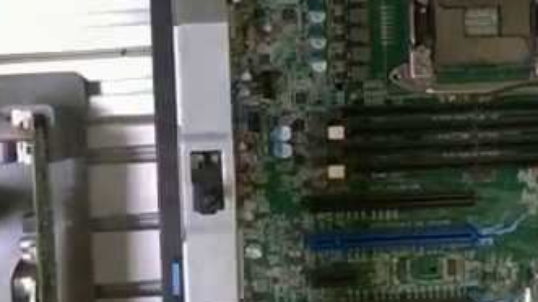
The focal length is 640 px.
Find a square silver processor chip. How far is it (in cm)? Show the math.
Location: (481, 17)
Endpoints: (433, 21), (533, 21)
Size in the image = 533 - 433 = 100 px
Physical size ≈ 5.6 cm
Depth = focal length * physical size / size in the image = 640 * 5.6 / 100 = 35.8 cm
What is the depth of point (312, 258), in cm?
35.4
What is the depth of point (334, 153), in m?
0.335
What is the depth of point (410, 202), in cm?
34.7
